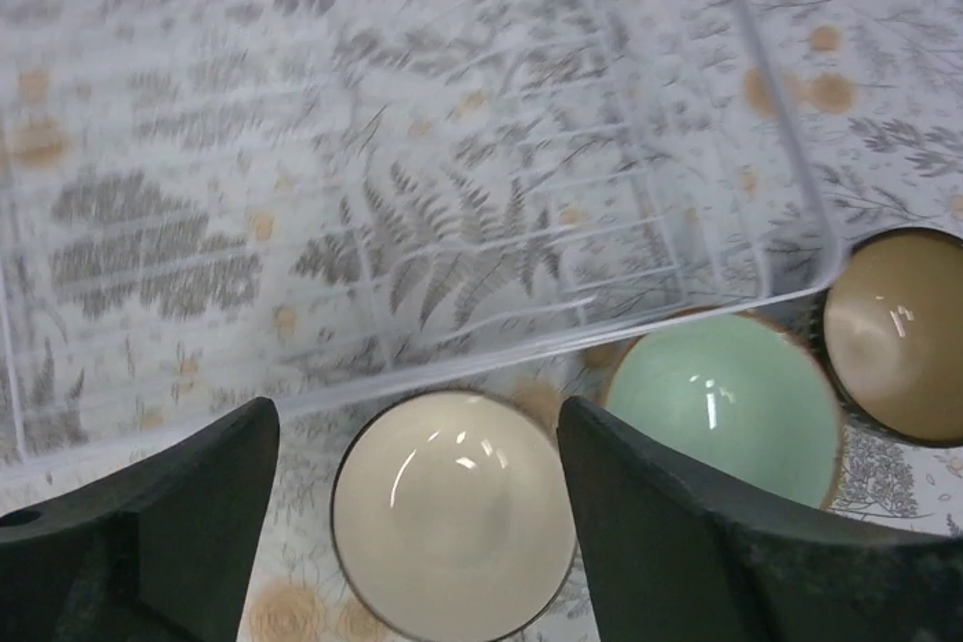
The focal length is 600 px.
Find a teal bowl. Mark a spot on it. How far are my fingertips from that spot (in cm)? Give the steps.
Where the fingertips would meet: pixel (417, 410), depth ≈ 14.9 cm
Teal bowl: pixel (717, 386), depth ≈ 32.8 cm
Ahead = object depth - fingertip depth = 32.8 - 14.9 = 17.9 cm
Right of the fingertips ≈ 16.5 cm
Down from the fingertips ≈ 0.9 cm
Straight-line distance = √(ahead² + right² + down²) = √(17.9² + 16.5² + 0.9²) = 24.4 cm
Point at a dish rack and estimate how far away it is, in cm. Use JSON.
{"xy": [314, 203], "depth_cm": 35.5}
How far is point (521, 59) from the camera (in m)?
0.38
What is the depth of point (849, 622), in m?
0.05
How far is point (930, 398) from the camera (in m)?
0.31
